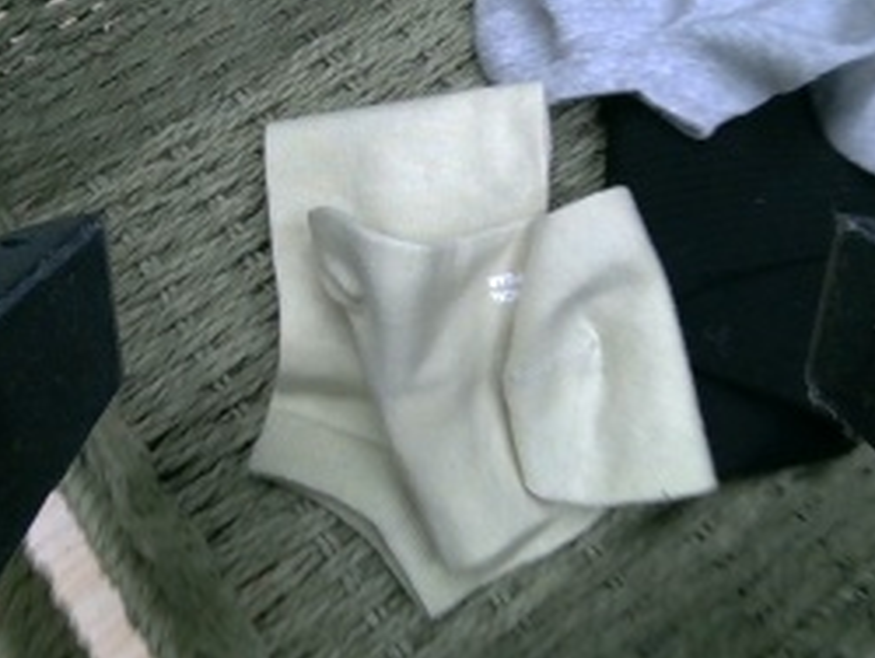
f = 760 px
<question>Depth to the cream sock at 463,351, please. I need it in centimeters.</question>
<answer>19.0 centimeters</answer>
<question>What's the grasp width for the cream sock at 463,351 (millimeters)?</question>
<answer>106 millimeters</answer>
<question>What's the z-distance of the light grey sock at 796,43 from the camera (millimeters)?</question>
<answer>197 millimeters</answer>
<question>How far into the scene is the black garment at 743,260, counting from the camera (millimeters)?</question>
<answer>210 millimeters</answer>
